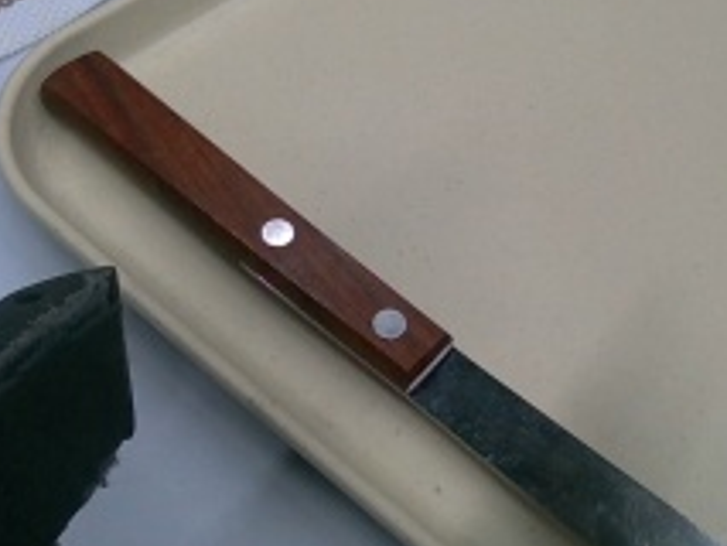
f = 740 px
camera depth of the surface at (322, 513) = 127 mm
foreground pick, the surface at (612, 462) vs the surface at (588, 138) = the surface at (612, 462)
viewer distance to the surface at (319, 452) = 118 mm
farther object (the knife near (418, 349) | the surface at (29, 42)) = the surface at (29, 42)
